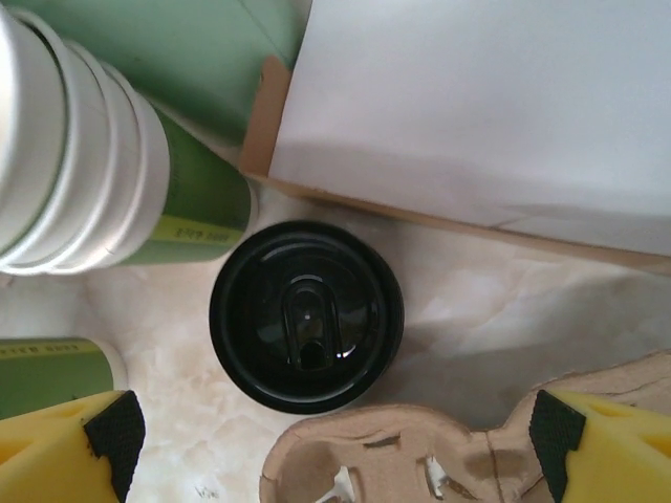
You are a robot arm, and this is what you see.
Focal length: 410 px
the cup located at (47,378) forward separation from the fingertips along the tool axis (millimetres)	102
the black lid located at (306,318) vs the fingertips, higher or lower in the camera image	higher
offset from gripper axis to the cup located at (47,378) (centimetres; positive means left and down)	[+15.7, +8.4]
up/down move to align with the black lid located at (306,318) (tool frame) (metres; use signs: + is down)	+0.046
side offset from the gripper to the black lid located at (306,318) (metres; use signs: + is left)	+0.015
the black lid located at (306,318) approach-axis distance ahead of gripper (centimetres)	10.4
